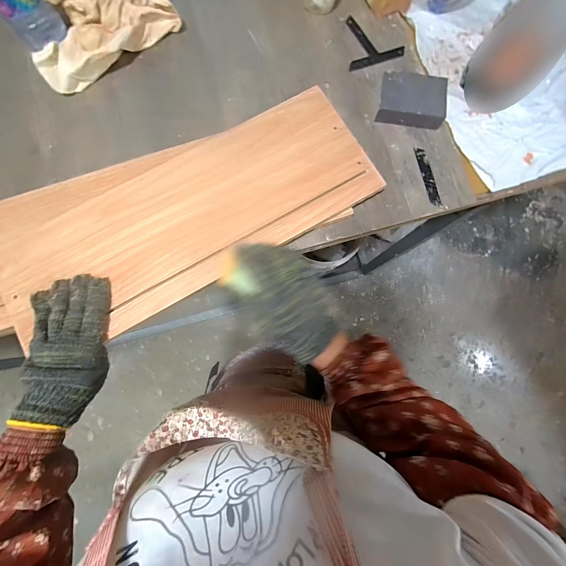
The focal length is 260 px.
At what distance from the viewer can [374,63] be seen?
41.7cm

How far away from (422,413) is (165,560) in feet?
0.79

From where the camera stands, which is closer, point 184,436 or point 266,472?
point 266,472

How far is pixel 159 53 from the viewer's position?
0.43 meters

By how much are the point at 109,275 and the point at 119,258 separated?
0.03 m

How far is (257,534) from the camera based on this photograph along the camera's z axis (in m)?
0.17

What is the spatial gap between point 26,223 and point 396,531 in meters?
0.52

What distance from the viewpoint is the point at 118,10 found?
391 mm

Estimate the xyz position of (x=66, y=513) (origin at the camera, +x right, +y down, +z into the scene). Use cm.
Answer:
(-23.3, 24.7, 27.9)

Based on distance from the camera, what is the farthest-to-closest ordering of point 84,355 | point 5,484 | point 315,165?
point 315,165
point 84,355
point 5,484

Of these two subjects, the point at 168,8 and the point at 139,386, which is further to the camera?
the point at 139,386

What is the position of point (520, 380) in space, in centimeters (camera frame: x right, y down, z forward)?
(103.4, 42.2, 112.7)

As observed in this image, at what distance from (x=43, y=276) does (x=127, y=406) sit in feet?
3.44

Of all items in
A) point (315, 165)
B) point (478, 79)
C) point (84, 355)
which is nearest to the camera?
point (84, 355)

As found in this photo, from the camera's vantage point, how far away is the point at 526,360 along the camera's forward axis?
1159 mm

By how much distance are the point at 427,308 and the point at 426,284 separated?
0.11 meters

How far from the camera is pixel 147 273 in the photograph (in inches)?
13.48

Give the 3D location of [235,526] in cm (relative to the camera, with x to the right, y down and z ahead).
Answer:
(-3.2, 16.2, 17.3)

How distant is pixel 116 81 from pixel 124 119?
7.0 centimetres

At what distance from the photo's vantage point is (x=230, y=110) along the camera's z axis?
0.41 metres

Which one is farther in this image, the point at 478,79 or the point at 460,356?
the point at 460,356

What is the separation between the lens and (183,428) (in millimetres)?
236

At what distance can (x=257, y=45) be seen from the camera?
420 millimetres
